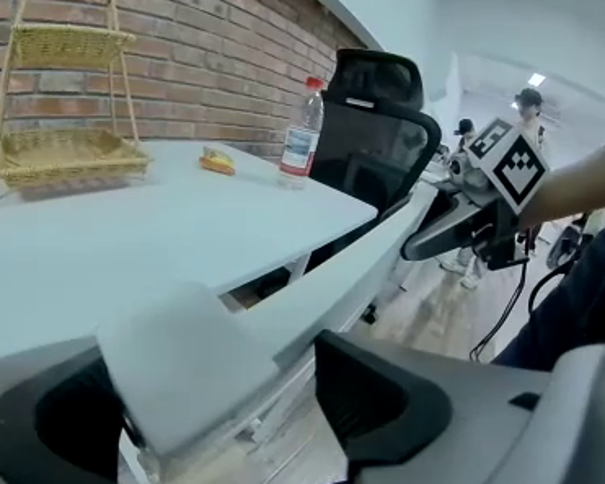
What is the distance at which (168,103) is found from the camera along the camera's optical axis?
1.916 feet

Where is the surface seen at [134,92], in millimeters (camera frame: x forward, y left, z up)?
(483, 429, 408)

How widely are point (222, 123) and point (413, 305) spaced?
161.2cm

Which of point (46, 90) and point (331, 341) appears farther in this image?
point (46, 90)

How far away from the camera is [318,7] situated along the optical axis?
867 millimetres

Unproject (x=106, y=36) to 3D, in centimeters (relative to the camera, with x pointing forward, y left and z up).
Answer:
(17.4, 21.8, 25.2)

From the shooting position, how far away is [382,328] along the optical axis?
4.629 feet

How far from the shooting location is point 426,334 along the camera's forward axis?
58.11 inches

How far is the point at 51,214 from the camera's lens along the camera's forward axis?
0.620ft

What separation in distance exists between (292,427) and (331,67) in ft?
5.301

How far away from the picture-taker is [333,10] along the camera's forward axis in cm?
87.4

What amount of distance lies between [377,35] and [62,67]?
1493 millimetres

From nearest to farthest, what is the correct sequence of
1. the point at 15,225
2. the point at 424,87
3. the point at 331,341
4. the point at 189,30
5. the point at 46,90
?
the point at 331,341
the point at 15,225
the point at 46,90
the point at 189,30
the point at 424,87

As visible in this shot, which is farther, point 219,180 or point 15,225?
point 219,180

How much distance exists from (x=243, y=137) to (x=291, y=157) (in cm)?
53.5

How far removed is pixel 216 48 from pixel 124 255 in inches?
30.04

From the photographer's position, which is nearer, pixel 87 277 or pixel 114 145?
pixel 87 277

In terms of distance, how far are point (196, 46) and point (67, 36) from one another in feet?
1.800

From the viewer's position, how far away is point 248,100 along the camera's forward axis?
0.829m

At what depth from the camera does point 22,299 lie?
0.106 m

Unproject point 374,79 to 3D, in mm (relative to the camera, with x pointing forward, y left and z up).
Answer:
(702, -251, 494)

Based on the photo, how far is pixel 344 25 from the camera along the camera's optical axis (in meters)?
1.061

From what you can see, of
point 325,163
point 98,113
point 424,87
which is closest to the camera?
point 98,113
